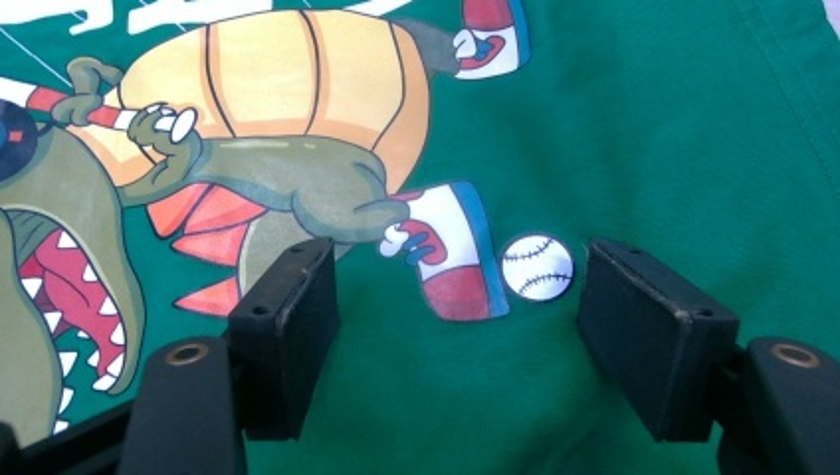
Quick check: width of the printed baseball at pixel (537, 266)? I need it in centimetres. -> 1.9
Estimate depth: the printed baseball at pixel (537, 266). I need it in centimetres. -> 11.3
